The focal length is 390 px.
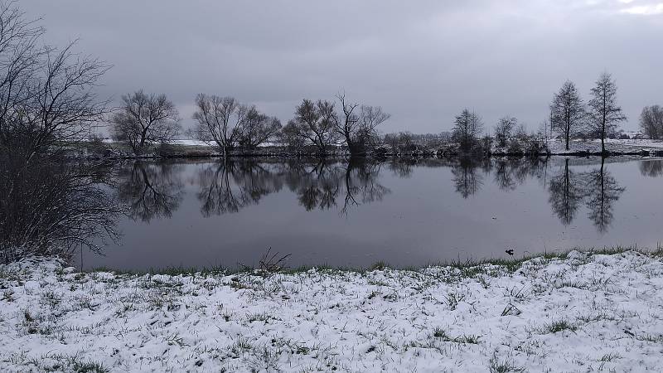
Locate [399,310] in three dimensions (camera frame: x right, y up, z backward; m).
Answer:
(0.93, -1.70, -5.40)

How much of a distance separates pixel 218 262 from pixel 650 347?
27.7 feet

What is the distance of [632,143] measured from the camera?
57.5 metres

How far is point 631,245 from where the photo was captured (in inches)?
392

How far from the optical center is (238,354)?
4.24 metres

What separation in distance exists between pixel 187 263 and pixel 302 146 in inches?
2245

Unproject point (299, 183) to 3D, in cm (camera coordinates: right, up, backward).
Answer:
(-218, 20, -2683)

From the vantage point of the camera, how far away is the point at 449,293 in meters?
5.93

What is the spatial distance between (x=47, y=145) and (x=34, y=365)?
7.95m

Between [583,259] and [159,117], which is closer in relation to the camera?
[583,259]

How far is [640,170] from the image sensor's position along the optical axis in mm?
29297

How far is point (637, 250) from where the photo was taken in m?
8.52

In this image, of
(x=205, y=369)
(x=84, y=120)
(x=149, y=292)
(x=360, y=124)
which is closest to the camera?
(x=205, y=369)

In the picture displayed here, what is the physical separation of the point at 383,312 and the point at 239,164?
45.5 meters

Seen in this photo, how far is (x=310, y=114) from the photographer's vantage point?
202 feet

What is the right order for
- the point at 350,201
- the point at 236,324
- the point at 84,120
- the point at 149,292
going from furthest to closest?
the point at 350,201
the point at 84,120
the point at 149,292
the point at 236,324

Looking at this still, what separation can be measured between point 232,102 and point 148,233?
56.3 m

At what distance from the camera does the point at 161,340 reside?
4.57 m

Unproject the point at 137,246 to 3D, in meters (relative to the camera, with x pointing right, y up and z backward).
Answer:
(-5.77, -1.78, -11.67)

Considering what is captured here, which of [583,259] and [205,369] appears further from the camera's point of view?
[583,259]

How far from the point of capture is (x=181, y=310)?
5.45m

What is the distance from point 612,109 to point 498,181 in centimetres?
3089

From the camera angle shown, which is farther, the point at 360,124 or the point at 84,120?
the point at 360,124
